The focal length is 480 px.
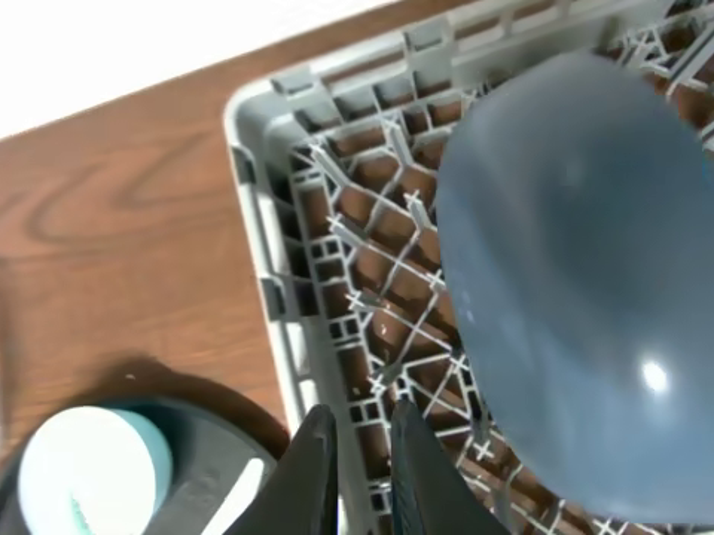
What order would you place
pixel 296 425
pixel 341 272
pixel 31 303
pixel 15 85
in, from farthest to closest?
pixel 31 303 > pixel 15 85 > pixel 341 272 > pixel 296 425

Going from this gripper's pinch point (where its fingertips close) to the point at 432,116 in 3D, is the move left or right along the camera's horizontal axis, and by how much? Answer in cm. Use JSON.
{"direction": "right", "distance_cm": 6.0}

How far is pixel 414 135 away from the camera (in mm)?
393

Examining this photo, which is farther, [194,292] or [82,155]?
[82,155]

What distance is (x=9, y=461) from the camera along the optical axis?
45.1 cm

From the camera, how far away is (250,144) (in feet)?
1.16

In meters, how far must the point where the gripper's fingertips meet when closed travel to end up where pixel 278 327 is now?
0.22

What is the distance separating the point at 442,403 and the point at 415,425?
29.9cm

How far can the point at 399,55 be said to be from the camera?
13.88 inches

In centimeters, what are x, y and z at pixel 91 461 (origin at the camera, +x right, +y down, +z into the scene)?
(-22.4, 16.4, 40.9)

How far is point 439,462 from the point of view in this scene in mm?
68

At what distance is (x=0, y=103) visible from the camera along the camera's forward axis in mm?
452

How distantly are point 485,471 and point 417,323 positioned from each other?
12.3cm

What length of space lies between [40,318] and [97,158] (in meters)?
0.17

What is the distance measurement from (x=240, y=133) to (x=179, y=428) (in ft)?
0.85

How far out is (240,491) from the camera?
39.9 cm

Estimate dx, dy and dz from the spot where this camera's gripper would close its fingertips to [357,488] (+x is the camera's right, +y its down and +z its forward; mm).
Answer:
(-1, 129, 261)

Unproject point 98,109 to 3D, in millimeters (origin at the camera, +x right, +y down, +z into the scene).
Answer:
(-257, -158, 480)

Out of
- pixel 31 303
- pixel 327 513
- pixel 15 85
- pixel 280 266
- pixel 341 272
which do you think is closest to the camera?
pixel 327 513

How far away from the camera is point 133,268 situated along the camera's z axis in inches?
17.85

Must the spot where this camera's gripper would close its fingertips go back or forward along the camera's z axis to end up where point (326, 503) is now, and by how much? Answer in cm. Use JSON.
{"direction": "back", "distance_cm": 3.4}

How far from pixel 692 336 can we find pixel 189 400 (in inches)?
15.82

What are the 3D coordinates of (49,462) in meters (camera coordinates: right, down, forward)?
(-0.254, 0.162, 0.400)

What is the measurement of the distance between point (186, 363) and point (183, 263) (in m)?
0.09

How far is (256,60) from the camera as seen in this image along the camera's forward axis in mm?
448

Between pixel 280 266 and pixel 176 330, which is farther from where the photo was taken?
pixel 176 330

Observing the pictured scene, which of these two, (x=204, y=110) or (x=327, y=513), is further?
(x=204, y=110)
